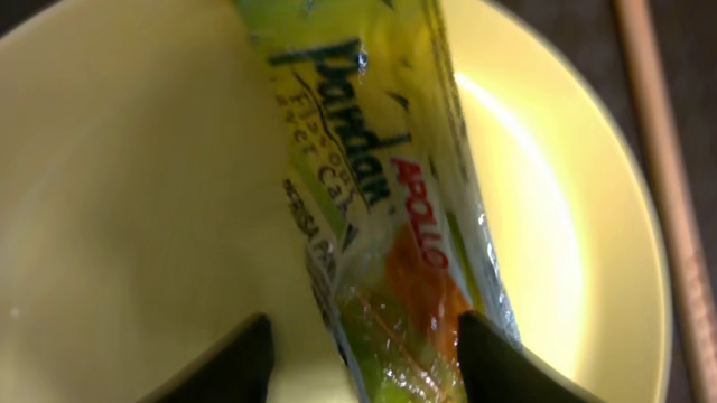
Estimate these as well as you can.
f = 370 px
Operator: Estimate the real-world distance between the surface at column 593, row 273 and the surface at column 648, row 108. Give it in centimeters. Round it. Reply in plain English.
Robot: About 6 cm, straight-line.
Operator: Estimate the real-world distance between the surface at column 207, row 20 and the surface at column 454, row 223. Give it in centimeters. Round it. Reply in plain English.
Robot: About 7 cm, straight-line.
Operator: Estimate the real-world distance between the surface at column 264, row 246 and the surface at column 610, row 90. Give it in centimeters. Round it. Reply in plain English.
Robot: About 12 cm, straight-line.
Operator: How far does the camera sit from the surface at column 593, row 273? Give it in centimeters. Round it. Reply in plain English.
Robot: 11 cm, roughly.
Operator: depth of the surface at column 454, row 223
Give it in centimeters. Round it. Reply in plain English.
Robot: Approximately 9 cm.
